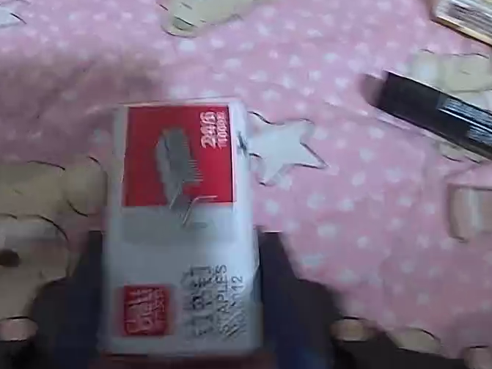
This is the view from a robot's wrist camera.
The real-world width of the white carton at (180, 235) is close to 3.7 cm.
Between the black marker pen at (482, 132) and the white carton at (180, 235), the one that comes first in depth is the white carton.
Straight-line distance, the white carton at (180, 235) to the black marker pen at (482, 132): 10.9 cm.
